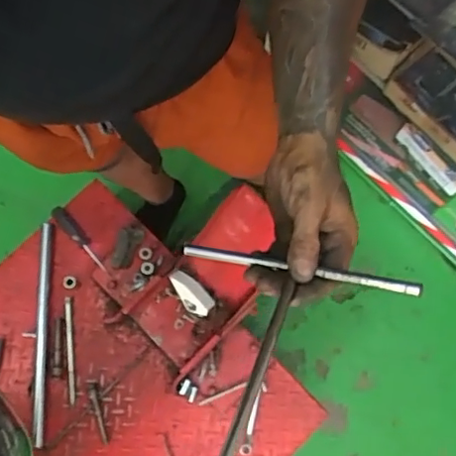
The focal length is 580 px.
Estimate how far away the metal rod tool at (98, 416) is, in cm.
116.2
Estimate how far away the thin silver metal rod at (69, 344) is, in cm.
118.2
